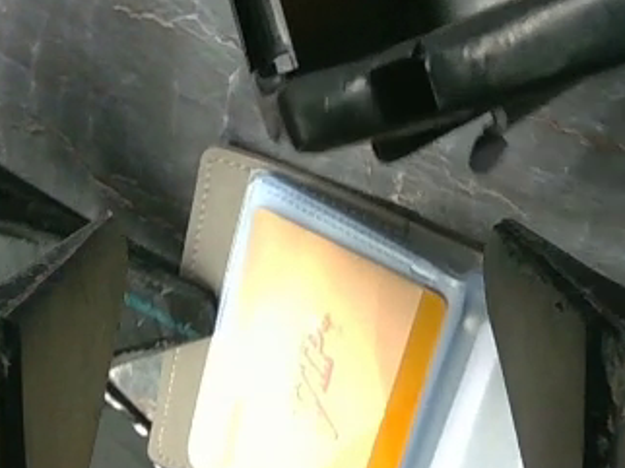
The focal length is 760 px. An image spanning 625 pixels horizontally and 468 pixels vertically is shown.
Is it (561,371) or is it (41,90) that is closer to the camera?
(561,371)

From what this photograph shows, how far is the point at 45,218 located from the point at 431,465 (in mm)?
111

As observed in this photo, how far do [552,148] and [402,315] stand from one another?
5.0 centimetres

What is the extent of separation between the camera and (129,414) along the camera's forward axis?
25.9cm

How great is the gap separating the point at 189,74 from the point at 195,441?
4.10 inches

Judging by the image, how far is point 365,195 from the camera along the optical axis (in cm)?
18.4

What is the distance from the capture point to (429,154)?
0.172m

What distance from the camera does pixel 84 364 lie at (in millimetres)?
126

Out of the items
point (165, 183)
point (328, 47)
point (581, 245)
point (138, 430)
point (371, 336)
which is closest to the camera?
point (328, 47)

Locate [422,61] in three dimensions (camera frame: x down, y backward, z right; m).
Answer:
(-0.019, -0.082, 0.012)

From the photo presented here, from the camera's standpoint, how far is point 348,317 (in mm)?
183

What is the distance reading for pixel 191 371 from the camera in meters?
0.224

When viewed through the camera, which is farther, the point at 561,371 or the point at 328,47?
the point at 328,47

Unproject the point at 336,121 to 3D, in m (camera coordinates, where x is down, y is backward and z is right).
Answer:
(-0.013, -0.089, 0.003)

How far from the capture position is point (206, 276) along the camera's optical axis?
0.701 feet

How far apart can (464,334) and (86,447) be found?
0.085 metres

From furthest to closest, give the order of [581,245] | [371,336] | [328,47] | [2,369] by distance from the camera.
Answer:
[371,336], [581,245], [328,47], [2,369]

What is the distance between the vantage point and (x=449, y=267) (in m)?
0.177

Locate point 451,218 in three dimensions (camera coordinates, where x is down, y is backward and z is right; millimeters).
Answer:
(-4, -174, 32)

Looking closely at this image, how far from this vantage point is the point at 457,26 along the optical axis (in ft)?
0.264

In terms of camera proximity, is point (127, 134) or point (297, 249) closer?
point (297, 249)

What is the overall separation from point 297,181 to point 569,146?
68 mm
